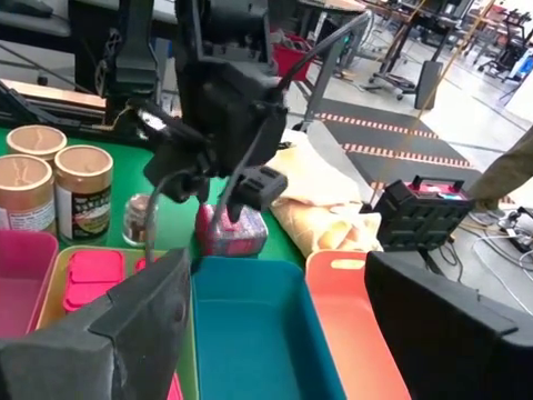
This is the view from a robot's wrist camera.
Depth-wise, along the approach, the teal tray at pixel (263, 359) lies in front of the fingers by twenty-one centimetres.
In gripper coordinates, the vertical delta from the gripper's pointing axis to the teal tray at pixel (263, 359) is twenty-four centimetres down.
